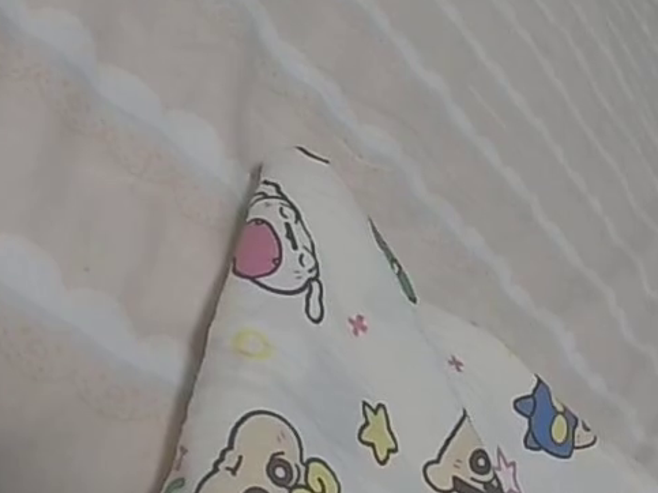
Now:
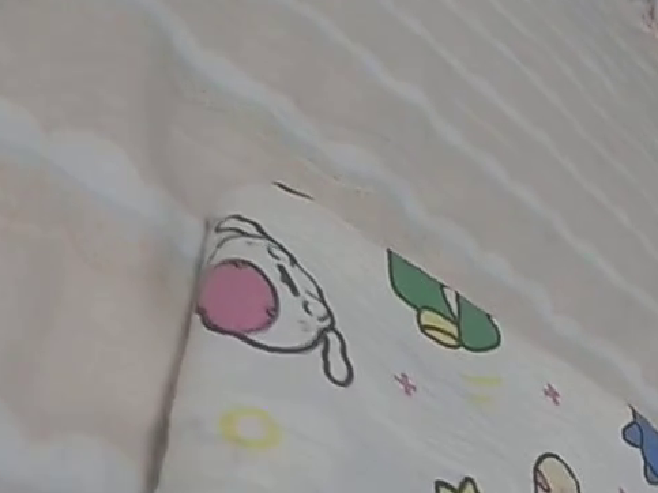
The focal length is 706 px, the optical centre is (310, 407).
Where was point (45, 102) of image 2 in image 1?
[164, 84]
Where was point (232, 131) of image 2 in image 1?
[291, 114]
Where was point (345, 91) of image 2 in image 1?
[381, 80]
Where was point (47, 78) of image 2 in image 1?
[166, 62]
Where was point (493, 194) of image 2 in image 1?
[483, 177]
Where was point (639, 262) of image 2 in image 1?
[599, 245]
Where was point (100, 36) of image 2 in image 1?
[206, 25]
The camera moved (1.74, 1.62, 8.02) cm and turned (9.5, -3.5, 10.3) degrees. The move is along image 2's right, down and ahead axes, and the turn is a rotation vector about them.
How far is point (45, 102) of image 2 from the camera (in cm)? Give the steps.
Match in image 1: (164, 84)
Lens distortion: too large to triangulate
Estimated depth ~ 17.2 cm
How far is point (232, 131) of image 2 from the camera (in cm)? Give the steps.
Match in image 1: (291, 114)
Lens distortion: too large to triangulate
Estimated depth ~ 21.7 cm
